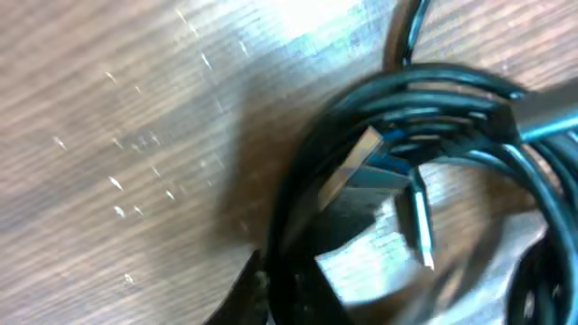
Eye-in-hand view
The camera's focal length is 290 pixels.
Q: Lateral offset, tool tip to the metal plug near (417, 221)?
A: Estimate: 0.045 m to the right.
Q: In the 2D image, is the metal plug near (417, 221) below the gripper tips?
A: No.
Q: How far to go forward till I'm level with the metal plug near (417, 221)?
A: About 0.011 m.
